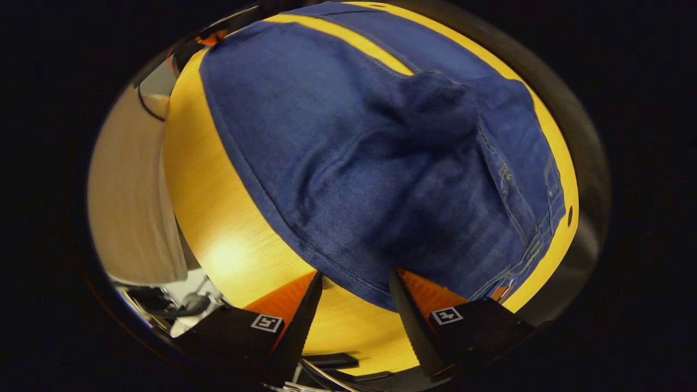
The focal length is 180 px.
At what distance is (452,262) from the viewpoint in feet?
0.401

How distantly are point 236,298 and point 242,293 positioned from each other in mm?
16

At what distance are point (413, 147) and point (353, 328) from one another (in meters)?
0.194

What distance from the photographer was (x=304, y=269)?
0.425 feet

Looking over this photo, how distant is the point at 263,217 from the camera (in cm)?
12.9

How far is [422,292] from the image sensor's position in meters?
0.093

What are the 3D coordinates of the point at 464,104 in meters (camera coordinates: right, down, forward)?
(0.084, -0.080, 0.089)

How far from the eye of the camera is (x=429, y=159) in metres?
0.122

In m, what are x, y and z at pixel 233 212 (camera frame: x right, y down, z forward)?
(-0.100, 0.012, 0.129)

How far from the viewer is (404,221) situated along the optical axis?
0.414ft

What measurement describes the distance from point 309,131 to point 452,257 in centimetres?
16.5

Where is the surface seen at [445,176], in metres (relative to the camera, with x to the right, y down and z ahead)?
(0.076, -0.021, 0.123)

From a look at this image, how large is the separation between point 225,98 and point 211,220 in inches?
5.82

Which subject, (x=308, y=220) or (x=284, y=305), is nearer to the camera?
(x=284, y=305)

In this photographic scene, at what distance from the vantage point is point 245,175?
0.420 ft

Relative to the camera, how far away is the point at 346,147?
12.4 centimetres

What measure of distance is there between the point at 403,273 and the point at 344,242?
0.053m

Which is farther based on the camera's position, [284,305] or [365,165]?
[365,165]

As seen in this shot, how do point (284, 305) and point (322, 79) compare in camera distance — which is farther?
point (322, 79)

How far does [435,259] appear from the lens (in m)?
0.124

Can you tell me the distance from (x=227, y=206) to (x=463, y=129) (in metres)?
0.204
